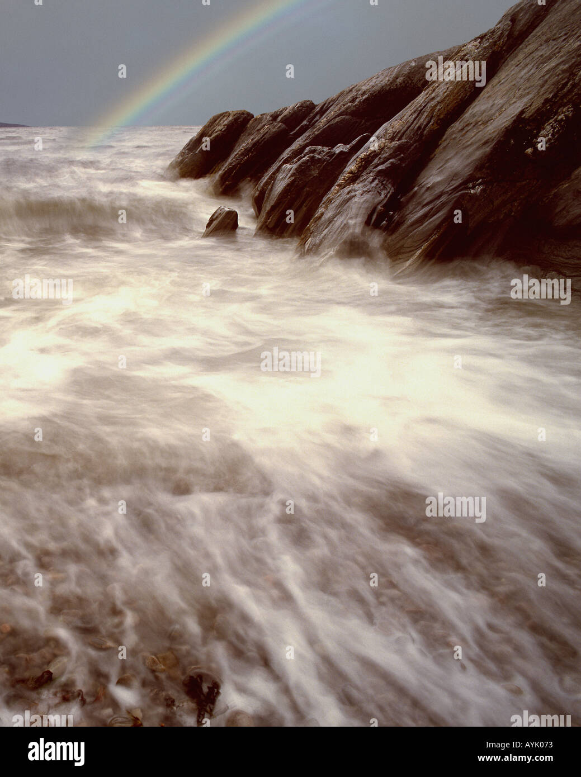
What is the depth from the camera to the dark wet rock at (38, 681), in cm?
180.2
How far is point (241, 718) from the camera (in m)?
1.76
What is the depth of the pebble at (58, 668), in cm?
185.6
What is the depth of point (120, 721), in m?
1.72
